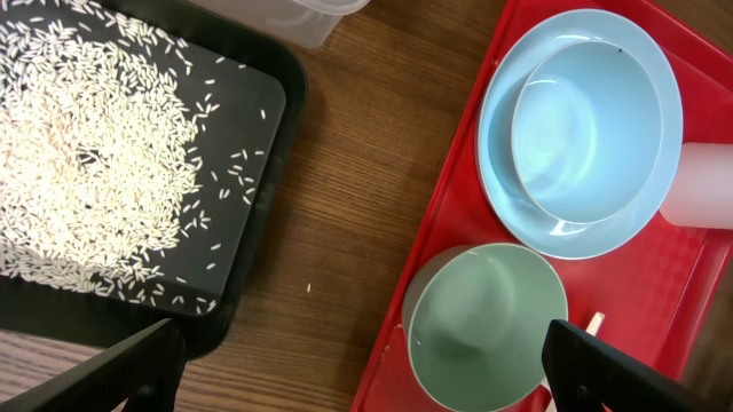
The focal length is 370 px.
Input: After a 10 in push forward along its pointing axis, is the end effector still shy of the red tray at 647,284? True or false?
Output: False
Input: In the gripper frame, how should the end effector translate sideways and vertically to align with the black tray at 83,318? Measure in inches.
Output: left 6.4, down 3.1
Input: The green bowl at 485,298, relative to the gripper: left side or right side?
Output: right
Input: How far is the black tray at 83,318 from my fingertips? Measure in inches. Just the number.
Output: 7.9
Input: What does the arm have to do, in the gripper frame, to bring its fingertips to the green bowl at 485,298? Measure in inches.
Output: right 3.7, down 4.7, forward 6.3
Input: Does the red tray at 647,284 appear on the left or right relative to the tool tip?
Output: right
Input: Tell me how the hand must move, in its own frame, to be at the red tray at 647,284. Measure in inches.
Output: right 10.1, down 5.5, forward 7.9
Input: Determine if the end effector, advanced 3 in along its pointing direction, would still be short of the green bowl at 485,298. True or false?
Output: True
